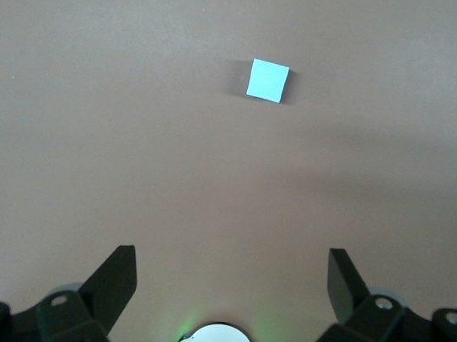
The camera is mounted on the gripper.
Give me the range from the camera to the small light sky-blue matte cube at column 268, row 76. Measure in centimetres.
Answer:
53.2
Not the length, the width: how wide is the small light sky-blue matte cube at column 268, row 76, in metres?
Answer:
0.057
